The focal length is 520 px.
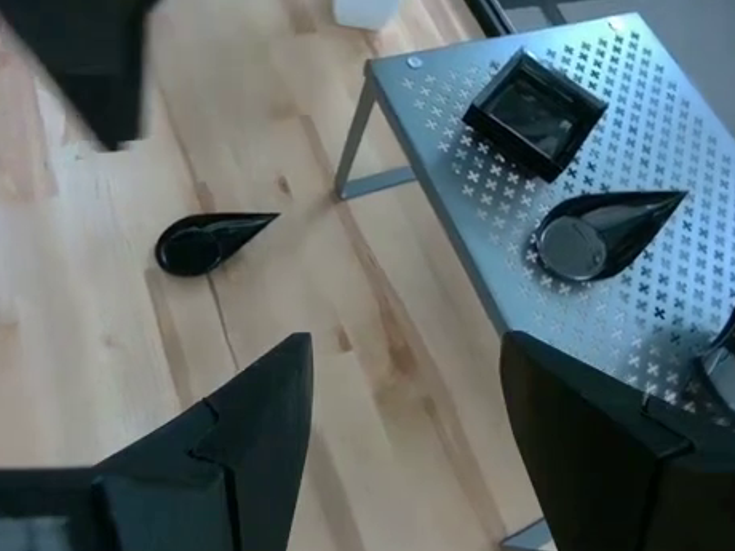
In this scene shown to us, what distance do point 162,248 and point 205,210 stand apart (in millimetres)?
50

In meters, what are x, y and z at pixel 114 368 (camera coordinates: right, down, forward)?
(-0.178, 0.065, 0.367)

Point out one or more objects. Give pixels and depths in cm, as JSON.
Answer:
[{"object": "square plate", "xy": [540, 110], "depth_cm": 30.3}, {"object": "teardrop plate", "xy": [604, 235], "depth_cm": 29.0}]

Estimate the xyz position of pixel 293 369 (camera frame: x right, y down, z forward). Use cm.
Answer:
(-1.2, 1.5, 8.6)

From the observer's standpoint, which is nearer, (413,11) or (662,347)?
(662,347)

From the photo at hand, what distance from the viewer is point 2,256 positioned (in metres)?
0.38

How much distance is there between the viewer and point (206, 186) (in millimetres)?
436

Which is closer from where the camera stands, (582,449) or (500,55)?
(582,449)

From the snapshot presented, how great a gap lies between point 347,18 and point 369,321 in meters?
0.32

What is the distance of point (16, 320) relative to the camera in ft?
1.20

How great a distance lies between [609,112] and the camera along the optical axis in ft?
1.13

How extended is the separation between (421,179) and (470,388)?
189mm

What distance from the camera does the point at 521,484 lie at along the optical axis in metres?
0.39

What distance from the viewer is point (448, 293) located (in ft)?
1.45

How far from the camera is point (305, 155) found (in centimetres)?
46.7

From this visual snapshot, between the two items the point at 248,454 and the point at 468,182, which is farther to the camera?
the point at 468,182

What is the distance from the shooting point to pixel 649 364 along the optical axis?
276 millimetres

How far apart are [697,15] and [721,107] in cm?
48.9
